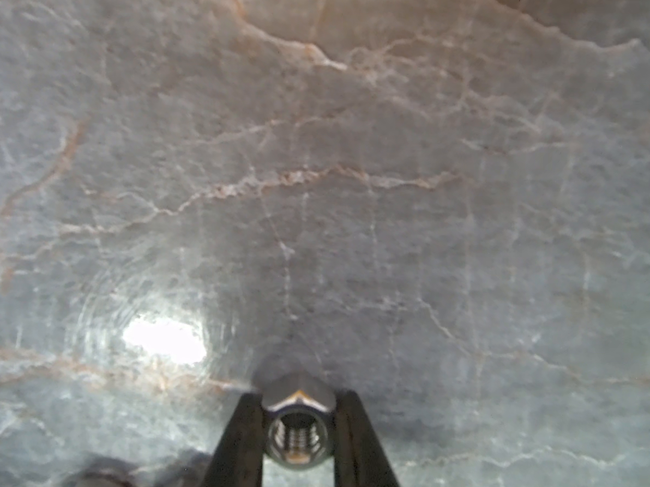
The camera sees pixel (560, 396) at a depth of 102 millimetres.
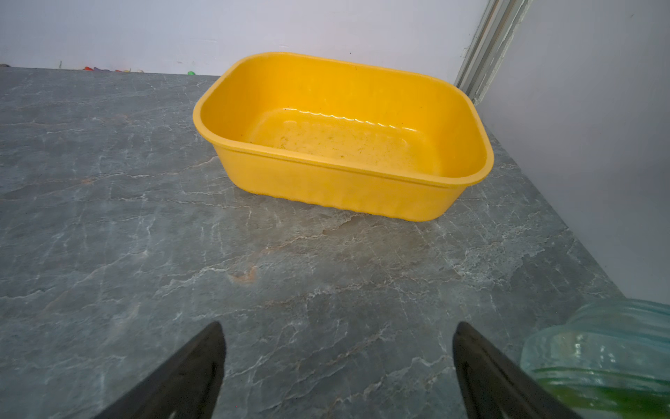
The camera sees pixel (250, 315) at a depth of 158 millimetres.
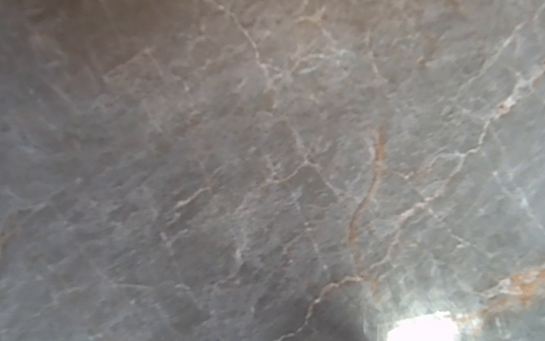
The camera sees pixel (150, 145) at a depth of 93 millimetres.
